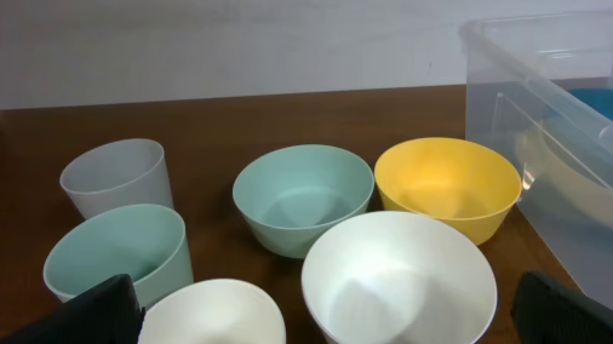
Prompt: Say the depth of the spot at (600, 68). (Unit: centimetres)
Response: 40.4 centimetres

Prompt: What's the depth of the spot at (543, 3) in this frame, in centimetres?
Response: 51.6 centimetres

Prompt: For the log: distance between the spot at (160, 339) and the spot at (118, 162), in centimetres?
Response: 17.5 centimetres

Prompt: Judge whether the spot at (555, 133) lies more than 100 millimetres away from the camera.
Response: Yes

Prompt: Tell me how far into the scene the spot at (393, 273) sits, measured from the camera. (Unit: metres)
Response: 0.288 metres

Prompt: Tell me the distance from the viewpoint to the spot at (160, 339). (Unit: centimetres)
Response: 23.3 centimetres

